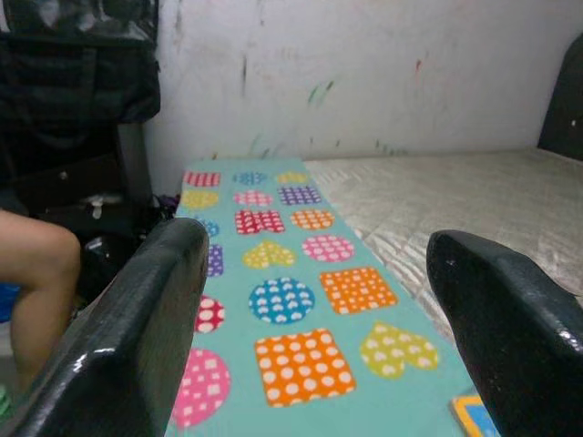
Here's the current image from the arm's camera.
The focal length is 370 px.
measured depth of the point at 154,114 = 110 cm.
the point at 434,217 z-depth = 101 cm.
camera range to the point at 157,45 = 123 cm.
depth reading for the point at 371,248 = 86 cm.
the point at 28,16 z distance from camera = 108 cm.
